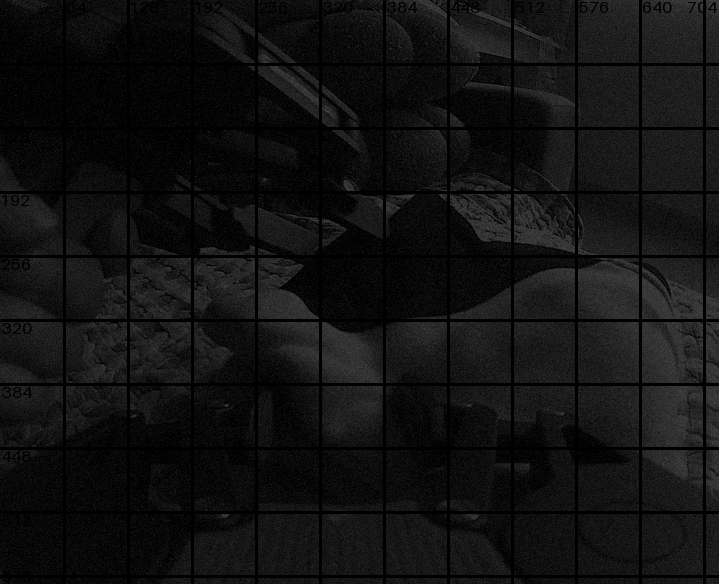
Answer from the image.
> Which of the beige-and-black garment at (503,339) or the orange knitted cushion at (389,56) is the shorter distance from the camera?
the beige-and-black garment
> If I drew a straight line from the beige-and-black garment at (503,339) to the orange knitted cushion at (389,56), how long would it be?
36.9 cm
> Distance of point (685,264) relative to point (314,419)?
173.5 cm
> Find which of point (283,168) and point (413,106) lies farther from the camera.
point (413,106)
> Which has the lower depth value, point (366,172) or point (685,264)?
point (366,172)
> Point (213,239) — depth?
18.7 cm
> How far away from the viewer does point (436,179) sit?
50.7 cm
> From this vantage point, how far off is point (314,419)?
11.5 cm
